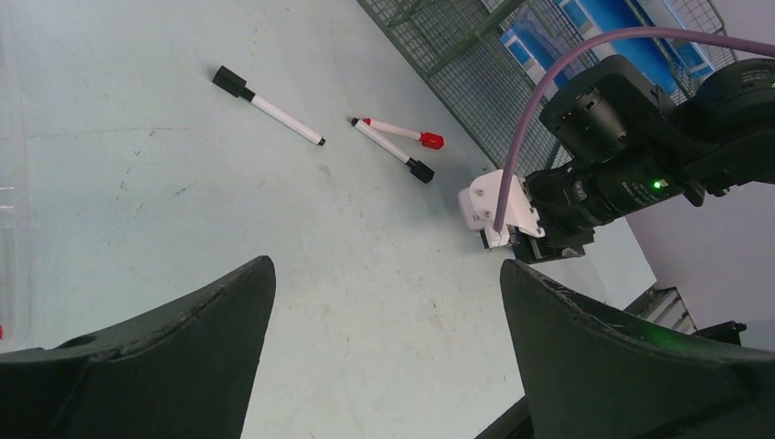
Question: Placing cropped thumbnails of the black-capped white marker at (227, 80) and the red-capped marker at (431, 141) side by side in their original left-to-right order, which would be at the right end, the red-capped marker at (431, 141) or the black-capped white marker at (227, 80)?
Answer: The red-capped marker

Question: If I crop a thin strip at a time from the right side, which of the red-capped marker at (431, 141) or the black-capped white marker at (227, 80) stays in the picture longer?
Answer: The black-capped white marker

